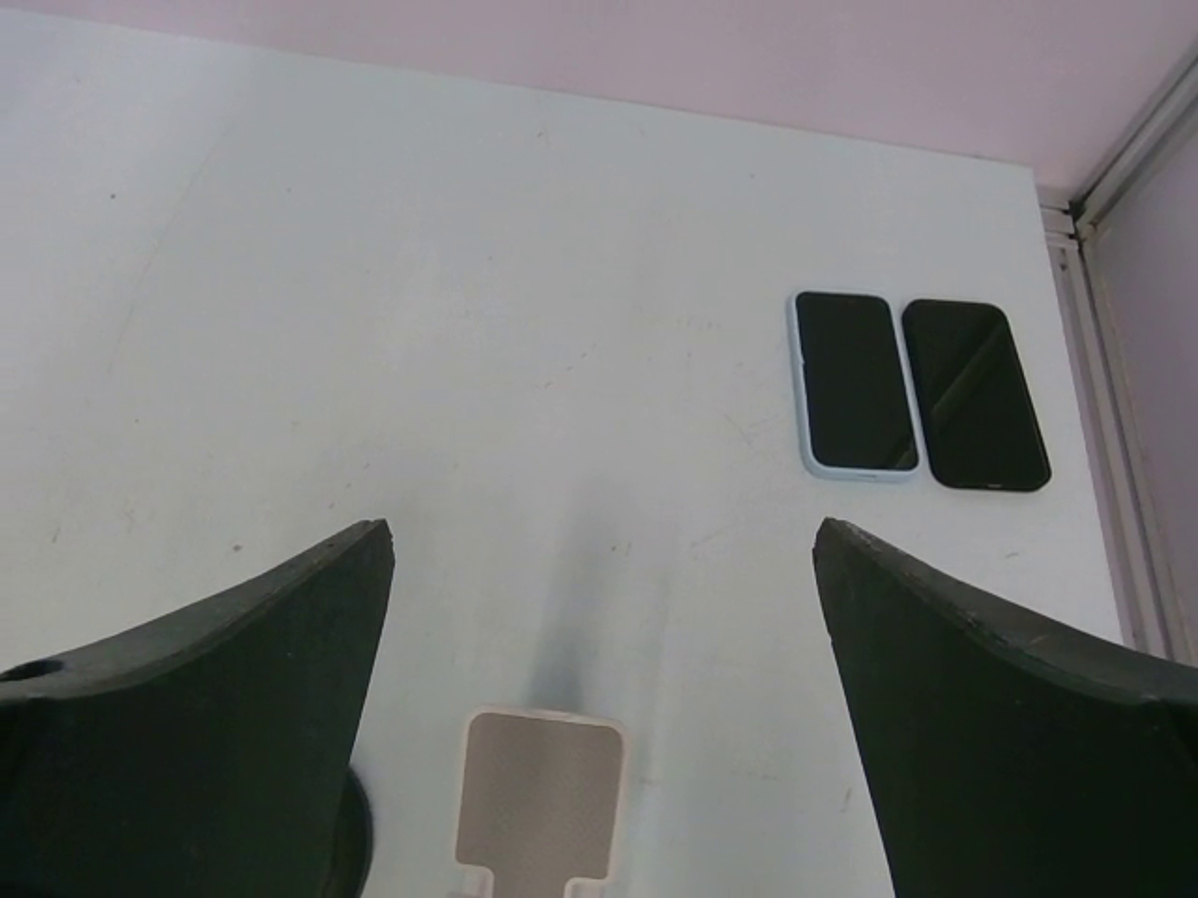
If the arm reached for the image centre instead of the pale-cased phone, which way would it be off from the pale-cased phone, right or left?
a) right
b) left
b)
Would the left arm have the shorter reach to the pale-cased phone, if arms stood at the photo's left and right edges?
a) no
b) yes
a)
